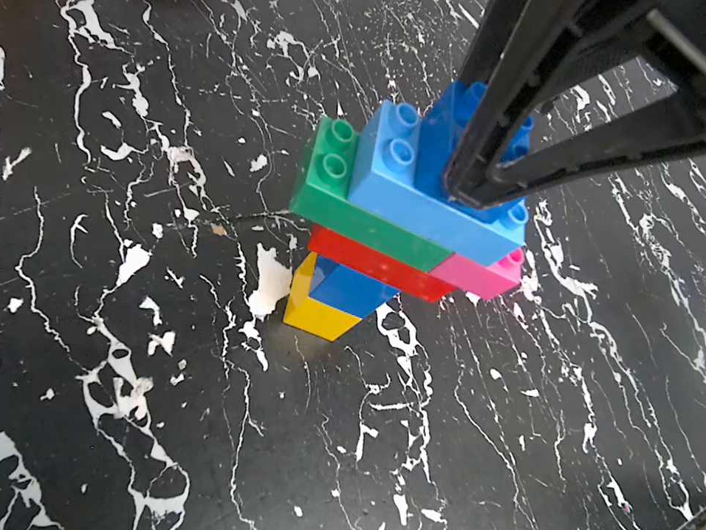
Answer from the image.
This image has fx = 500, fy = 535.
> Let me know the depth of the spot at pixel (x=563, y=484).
The estimated depth of the spot at pixel (x=563, y=484) from the camera is 32.0cm.
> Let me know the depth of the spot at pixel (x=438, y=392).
The estimated depth of the spot at pixel (x=438, y=392) from the camera is 30.3cm.
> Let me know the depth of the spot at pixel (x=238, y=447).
The estimated depth of the spot at pixel (x=238, y=447) from the camera is 23.7cm.
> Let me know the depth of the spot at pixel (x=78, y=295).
The estimated depth of the spot at pixel (x=78, y=295) from the camera is 23.0cm.
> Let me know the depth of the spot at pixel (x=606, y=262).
The estimated depth of the spot at pixel (x=606, y=262) from the camera is 43.0cm.
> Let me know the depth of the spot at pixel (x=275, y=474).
The estimated depth of the spot at pixel (x=275, y=474) from the camera is 24.1cm.
